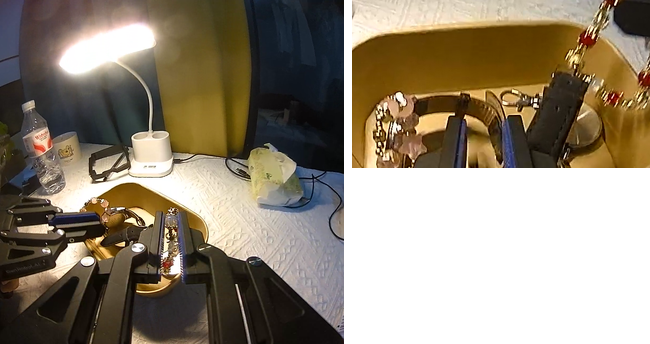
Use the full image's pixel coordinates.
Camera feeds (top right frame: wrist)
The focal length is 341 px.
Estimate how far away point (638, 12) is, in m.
0.135
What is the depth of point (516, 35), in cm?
21.0
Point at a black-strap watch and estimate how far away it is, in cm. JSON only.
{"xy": [561, 110], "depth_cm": 13.5}
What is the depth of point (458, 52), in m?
0.208
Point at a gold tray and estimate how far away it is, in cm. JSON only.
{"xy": [356, 84], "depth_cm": 18.1}
